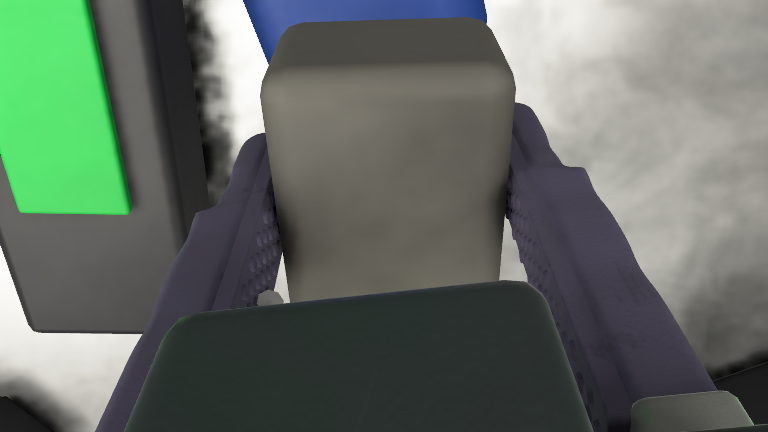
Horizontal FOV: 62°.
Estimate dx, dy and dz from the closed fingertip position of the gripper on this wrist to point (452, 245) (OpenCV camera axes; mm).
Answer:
(13, 25, -31)

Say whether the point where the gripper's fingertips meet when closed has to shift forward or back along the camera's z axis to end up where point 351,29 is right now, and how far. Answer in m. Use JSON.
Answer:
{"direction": "back", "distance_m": 0.029}

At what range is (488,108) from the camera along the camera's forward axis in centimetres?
11.9

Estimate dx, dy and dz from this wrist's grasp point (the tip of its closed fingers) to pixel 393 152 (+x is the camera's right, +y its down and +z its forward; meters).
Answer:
(0.001, 0.006, -0.043)

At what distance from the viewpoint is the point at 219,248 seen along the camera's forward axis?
0.389 feet

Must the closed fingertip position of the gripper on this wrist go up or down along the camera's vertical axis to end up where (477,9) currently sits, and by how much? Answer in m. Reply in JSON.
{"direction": "up", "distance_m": 0.060}

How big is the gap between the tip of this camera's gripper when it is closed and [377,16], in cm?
8.6

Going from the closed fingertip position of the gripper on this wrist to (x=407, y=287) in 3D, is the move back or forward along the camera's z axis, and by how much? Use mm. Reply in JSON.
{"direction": "back", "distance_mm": 25}

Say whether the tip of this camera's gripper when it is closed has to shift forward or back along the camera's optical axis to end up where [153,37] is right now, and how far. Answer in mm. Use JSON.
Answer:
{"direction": "forward", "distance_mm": 57}

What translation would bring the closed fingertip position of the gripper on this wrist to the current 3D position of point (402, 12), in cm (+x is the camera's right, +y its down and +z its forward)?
(0.5, -5.6, 6.5)

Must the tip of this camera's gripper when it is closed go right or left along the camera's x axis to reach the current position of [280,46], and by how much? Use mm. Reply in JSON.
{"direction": "left", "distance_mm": 23}

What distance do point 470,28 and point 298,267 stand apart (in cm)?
6.4

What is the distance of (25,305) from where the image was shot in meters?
0.284

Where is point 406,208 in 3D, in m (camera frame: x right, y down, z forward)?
(0.005, -0.002, 0.131)

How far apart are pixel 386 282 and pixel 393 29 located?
56 millimetres

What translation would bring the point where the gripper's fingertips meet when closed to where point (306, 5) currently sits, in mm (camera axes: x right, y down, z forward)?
(-29, -58, 63)

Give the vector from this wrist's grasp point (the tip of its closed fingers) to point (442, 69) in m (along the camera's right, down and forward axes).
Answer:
(0.010, -0.009, -0.049)

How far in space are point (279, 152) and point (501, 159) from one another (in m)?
0.044

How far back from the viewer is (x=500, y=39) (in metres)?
0.274

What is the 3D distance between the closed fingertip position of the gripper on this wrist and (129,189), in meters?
0.134
